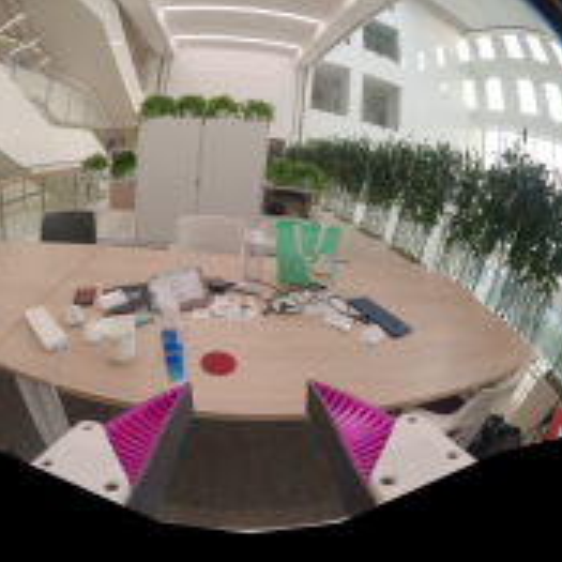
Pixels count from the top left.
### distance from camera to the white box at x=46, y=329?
56.9 centimetres

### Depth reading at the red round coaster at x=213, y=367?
65.2 centimetres

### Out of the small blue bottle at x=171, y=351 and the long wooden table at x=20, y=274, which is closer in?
The small blue bottle

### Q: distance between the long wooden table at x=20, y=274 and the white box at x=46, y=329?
60.1 centimetres

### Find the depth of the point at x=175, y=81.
599.9 centimetres

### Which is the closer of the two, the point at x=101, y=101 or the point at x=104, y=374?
The point at x=104, y=374

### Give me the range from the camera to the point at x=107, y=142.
539.0 centimetres

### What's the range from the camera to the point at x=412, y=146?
303.9 centimetres

